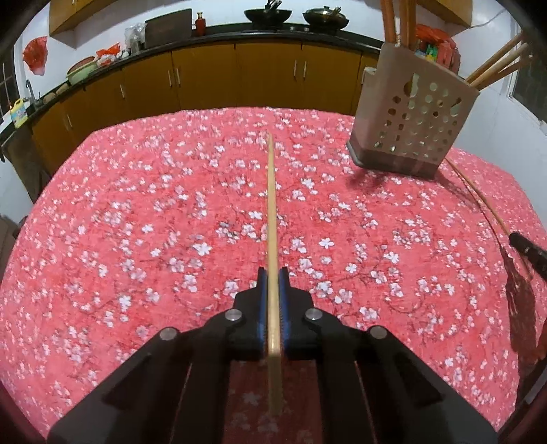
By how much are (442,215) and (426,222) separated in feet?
0.122

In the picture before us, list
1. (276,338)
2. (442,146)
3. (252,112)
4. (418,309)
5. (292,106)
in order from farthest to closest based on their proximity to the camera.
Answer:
(292,106) > (252,112) > (442,146) > (418,309) > (276,338)

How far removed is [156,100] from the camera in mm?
1038

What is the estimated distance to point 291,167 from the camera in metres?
0.208

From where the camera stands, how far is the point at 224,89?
106.4cm

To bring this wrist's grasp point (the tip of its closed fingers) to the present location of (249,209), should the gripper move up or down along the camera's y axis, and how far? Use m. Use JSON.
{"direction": "up", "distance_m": 0.046}

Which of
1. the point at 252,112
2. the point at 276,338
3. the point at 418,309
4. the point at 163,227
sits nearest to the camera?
the point at 276,338

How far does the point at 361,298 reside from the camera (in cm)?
12.7

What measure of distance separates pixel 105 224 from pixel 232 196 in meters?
0.130

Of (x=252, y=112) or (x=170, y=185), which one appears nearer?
(x=170, y=185)

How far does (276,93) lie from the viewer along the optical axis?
111.6 centimetres

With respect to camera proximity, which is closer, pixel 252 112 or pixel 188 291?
pixel 188 291

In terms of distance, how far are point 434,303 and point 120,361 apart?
230mm

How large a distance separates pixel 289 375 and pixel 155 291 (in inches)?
4.00

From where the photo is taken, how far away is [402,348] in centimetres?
5.5

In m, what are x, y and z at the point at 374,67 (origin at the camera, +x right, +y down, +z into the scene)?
(0.637, -0.979, 0.933)

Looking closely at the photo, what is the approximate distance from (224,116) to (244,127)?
0.054 m

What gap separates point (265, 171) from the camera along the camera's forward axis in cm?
20.2

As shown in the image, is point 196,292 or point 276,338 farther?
point 196,292

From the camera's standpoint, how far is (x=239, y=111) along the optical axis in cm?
29.1

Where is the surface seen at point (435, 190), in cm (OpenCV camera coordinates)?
(20.6, -4.1, 20.5)

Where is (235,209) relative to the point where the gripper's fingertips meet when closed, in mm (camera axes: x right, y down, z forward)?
(-30, -45, 39)

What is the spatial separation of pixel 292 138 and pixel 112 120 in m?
1.582

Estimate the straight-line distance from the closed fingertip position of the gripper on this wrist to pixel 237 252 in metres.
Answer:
0.032

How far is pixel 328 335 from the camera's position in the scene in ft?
0.221

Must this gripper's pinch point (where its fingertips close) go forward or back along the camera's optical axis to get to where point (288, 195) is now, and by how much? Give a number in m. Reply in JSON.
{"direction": "forward", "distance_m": 0.052}

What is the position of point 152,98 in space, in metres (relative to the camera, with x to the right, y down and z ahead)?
(-0.779, -0.808, 1.018)
